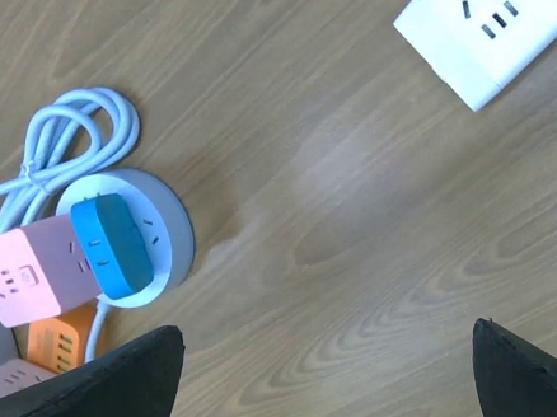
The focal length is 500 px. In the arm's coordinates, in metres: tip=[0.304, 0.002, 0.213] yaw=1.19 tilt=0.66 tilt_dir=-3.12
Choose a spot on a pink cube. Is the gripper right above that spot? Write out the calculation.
Pink cube: pixel (33, 273)
Where the gripper would land: (420, 223)
Error right in the picture ≈ -0.225 m
Error up in the picture ≈ -0.025 m
Picture right, in the arm's axes = (cos(yaw), sin(yaw)) = (cos(1.19), sin(1.19)) = (0.372, 0.928)
Picture up, in the arm's axes = (-sin(yaw), cos(yaw)) = (-0.928, 0.372)
Move = error right × picture right + error up × picture up = -0.225 × (0.372, 0.928) + (-0.025) × (-0.928, 0.372) = (-0.060, -0.218) m
New position = tip + move = (0.304, 0.002) + (-0.060, -0.218) = (0.244, -0.216) m
Distance to move = √((-0.060)² + (-0.218)²) = 0.226 m
Lined up (within 0.02 m)? 0.226 ≥ 0.02, so no
